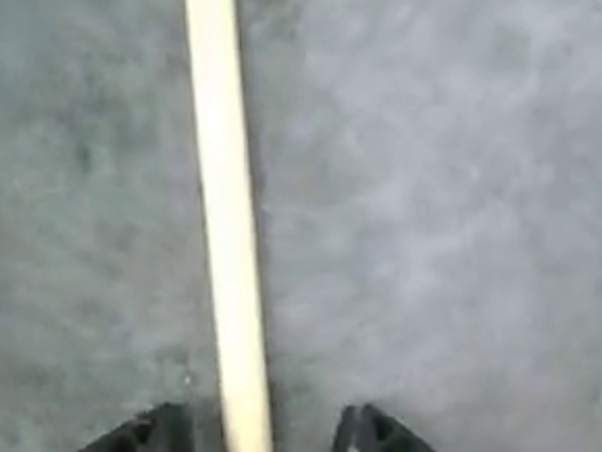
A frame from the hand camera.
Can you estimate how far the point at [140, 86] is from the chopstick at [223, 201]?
1.7cm
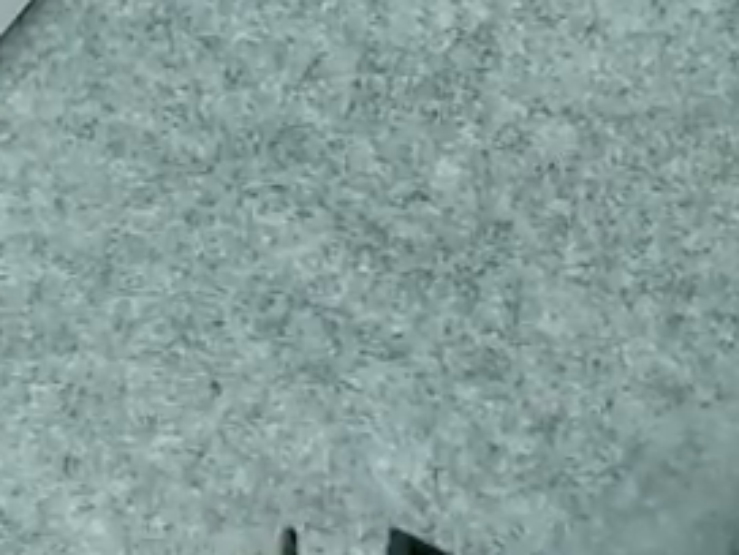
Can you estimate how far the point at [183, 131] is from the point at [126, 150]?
1.2cm
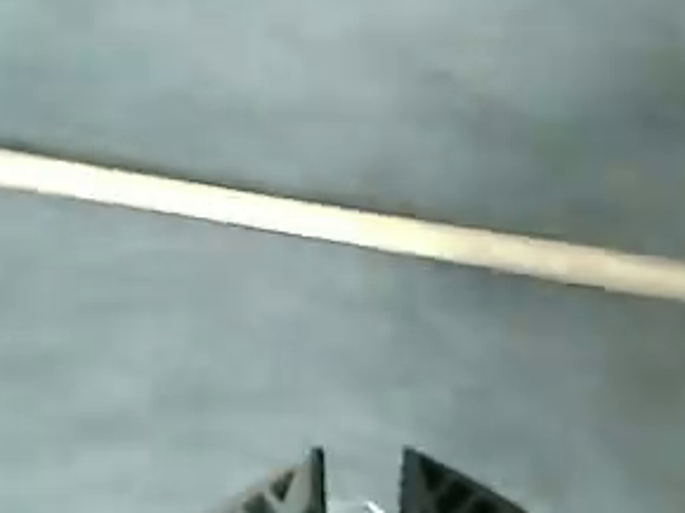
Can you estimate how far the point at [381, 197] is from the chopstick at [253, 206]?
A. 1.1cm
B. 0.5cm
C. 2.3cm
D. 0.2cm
C
